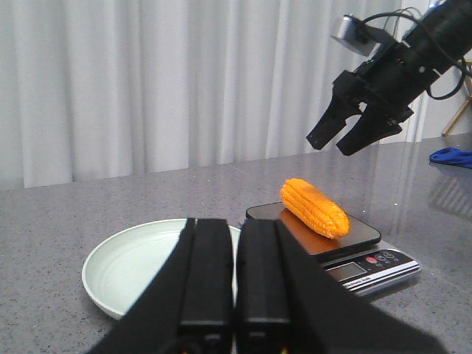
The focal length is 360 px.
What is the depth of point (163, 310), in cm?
7.1
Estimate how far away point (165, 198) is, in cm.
64.3
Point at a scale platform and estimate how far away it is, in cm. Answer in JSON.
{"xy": [361, 261], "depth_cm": 42.3}
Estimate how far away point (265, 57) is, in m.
0.850
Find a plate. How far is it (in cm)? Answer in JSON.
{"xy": [120, 267], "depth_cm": 42.0}
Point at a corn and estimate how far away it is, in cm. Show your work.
Location: (302, 198)
Edge pixels: (304, 222), (325, 196)
Span in pixels = sqrt((325 - 304)^2 + (222 - 196)^2) = 33 px
Actual span: about 4.2 cm
Depth = focal length * actual span / span in pixels = 360 * 4.2 / 33 = 45.8 cm
